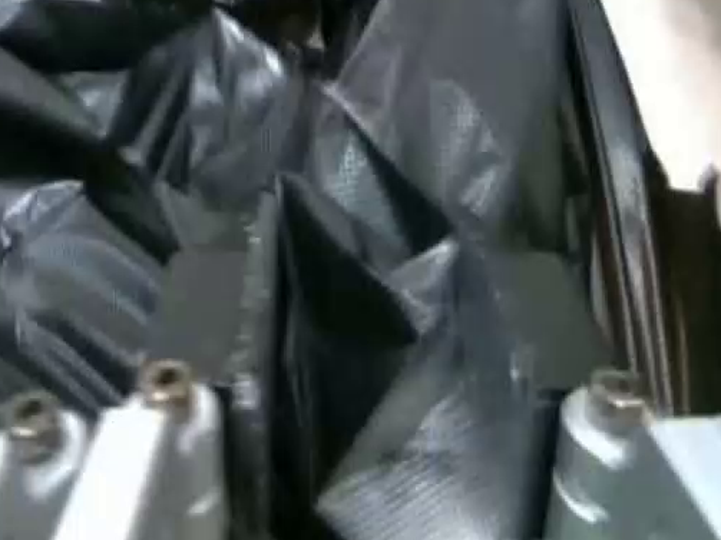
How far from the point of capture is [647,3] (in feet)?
1.592

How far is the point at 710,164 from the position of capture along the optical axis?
49.1 centimetres

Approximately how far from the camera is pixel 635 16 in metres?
0.493

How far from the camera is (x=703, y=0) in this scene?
1.496 feet
